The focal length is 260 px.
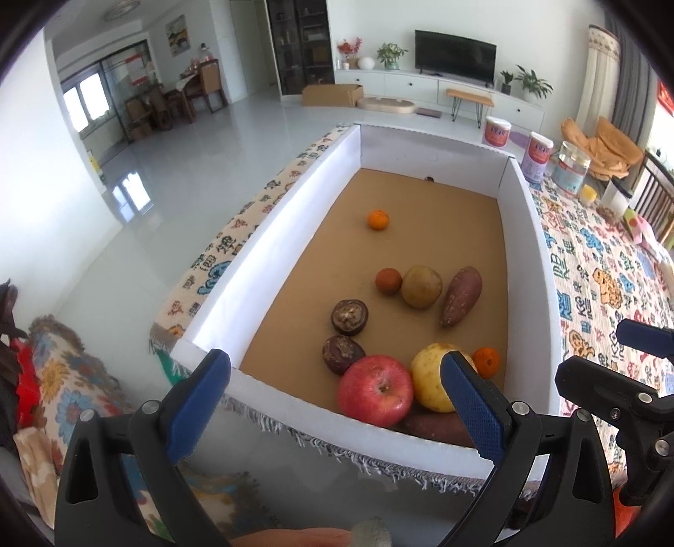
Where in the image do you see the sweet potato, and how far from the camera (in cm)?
(461, 295), 27.0 cm

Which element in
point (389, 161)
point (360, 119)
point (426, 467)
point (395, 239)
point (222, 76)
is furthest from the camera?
point (222, 76)

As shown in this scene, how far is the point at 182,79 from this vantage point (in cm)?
256.5

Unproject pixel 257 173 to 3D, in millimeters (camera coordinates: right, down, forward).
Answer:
(-537, -740, 1665)

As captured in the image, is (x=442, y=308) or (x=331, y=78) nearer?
(x=442, y=308)

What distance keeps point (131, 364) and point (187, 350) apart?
108.3cm

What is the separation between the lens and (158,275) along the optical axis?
3.821ft

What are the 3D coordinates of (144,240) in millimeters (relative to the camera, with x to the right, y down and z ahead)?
(-1234, -249, 1360)

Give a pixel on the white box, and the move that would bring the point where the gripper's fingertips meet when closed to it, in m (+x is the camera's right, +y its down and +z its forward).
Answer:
[295, 198], offset (-0.045, -0.130, 0.167)

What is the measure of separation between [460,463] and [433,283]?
194mm

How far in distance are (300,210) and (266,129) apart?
2408mm

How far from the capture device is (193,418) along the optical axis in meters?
0.066

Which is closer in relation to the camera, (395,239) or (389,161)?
(395,239)

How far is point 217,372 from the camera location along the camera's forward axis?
0.297 feet

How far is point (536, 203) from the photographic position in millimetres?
420

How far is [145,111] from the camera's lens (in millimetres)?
2930

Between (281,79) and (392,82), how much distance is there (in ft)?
4.746

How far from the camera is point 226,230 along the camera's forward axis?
424 mm

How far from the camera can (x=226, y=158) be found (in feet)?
6.222

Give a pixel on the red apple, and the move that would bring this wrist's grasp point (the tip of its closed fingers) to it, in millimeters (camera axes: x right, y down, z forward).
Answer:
(375, 396), offset (34, 60, 63)
